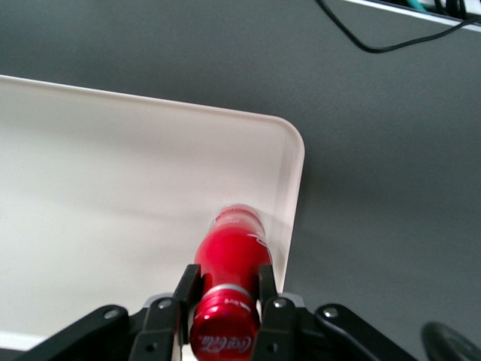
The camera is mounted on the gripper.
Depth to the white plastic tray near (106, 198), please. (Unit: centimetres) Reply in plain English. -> The distance between the lens and the white plastic tray near (106, 198) is 28.4cm.
